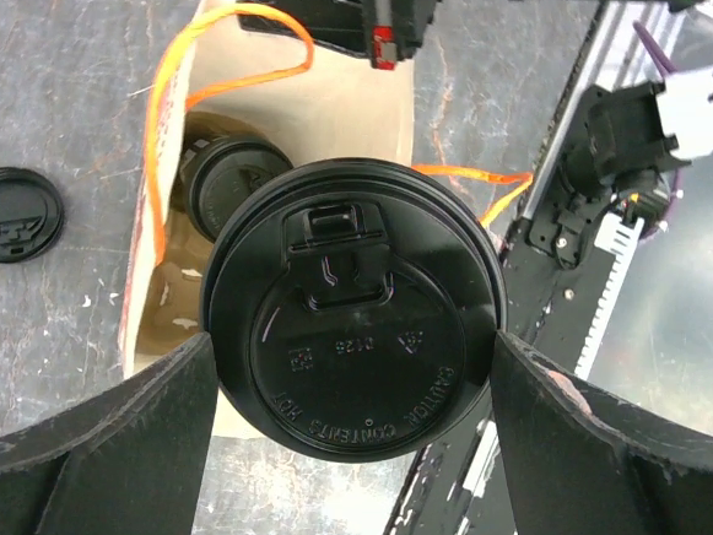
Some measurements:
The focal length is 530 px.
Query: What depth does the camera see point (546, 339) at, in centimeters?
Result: 54.7 centimeters
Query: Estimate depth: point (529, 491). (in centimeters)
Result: 11.0 centimeters
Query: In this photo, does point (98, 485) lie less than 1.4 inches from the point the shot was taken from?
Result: no
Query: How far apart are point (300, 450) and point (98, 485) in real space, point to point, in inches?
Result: 3.2 inches
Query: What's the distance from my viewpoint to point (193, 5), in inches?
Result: 21.9 inches
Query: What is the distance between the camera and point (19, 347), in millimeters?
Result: 493 millimeters
